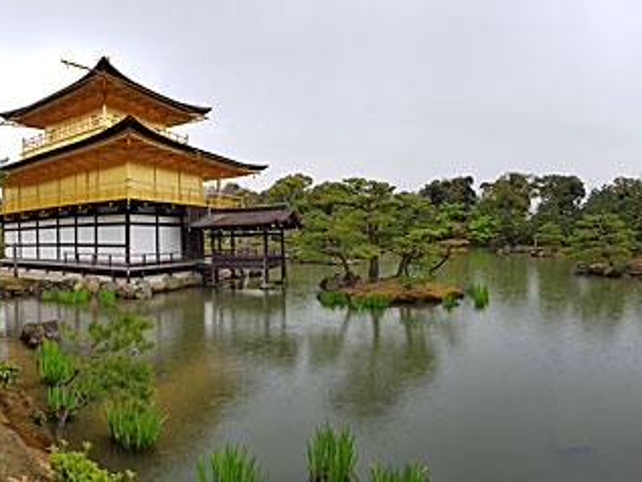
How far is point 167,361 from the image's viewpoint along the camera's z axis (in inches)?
351

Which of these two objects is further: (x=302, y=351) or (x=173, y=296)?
(x=173, y=296)

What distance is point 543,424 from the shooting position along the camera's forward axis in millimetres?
5898

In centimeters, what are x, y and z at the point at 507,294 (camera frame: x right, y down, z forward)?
(641, 184, 1661)

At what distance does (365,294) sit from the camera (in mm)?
14844

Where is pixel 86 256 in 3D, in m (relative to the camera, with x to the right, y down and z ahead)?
(-8.86, 0.58, 19.79)

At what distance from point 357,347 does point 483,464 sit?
4873mm

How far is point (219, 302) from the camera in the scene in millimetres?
15479

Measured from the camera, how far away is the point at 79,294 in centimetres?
1554

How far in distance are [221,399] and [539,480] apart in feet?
13.6

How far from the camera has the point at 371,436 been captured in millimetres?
5751

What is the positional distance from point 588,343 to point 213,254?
1364cm

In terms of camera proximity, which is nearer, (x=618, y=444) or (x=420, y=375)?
(x=618, y=444)

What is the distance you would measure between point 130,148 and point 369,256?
9.03 metres

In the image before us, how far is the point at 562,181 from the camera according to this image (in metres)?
43.2

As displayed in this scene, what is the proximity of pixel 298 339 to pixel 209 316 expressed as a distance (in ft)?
11.6

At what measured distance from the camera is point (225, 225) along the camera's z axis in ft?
61.0

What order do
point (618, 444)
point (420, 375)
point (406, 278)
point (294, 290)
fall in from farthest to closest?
point (294, 290) > point (406, 278) > point (420, 375) > point (618, 444)

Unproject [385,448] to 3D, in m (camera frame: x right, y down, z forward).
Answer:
(0.73, 2.27, 5.42)

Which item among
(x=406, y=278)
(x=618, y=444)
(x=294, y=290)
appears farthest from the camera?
(x=294, y=290)

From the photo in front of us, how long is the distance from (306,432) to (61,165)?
59.2 ft

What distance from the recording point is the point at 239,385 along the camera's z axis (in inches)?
298
